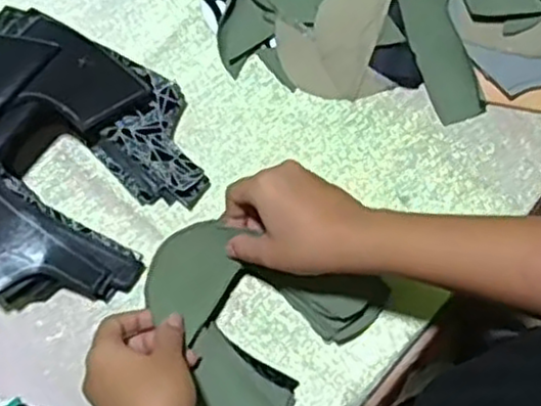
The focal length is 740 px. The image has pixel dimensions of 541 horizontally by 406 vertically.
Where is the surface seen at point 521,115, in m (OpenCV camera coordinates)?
(0.203, -0.071, 0.586)

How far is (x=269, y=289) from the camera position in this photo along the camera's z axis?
578 mm

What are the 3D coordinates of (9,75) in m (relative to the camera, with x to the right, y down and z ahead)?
(-0.186, -0.092, 0.549)

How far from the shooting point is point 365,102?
0.606 metres

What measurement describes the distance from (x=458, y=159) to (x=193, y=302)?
0.235 metres

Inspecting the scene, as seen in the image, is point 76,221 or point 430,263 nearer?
point 430,263

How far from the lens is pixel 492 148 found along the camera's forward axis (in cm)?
58.6

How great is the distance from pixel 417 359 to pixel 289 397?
9.9 centimetres

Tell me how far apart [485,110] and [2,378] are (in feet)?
1.387

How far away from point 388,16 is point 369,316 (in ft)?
0.795

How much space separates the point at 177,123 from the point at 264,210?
14.7cm

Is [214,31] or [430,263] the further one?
[214,31]

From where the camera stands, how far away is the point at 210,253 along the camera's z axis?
55.7cm

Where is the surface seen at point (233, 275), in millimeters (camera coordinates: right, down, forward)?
(-26, 53, 557)

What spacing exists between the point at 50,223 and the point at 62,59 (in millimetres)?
123

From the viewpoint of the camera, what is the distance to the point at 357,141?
60.0 centimetres

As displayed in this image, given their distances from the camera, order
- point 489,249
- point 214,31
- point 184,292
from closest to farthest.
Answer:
point 489,249, point 184,292, point 214,31

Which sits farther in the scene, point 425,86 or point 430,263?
point 425,86

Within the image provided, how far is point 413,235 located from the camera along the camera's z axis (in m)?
0.459

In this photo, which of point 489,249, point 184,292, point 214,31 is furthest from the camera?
point 214,31

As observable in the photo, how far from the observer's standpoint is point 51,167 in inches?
24.51

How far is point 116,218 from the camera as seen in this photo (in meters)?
0.606

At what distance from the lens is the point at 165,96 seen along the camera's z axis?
0.602 meters
